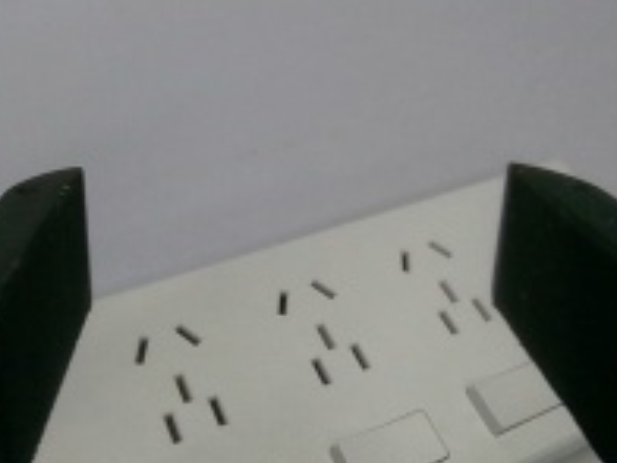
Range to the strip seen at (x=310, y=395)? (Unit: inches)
About 7.5 inches

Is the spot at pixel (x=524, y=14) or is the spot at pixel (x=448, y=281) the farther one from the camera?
The spot at pixel (x=524, y=14)

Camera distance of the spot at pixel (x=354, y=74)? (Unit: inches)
About 12.3 inches

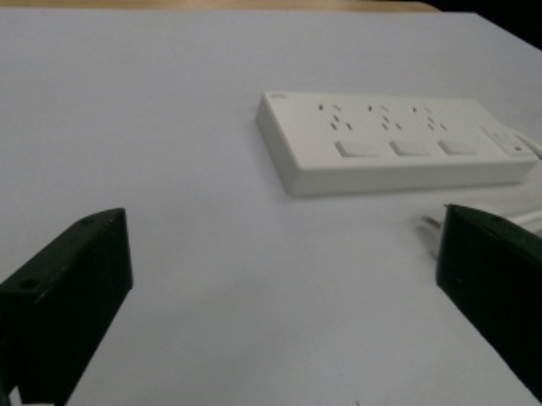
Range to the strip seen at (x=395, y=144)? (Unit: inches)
About 10.4 inches

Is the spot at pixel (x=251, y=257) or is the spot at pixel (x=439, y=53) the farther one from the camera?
The spot at pixel (x=439, y=53)

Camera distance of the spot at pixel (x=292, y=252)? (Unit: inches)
About 8.4 inches

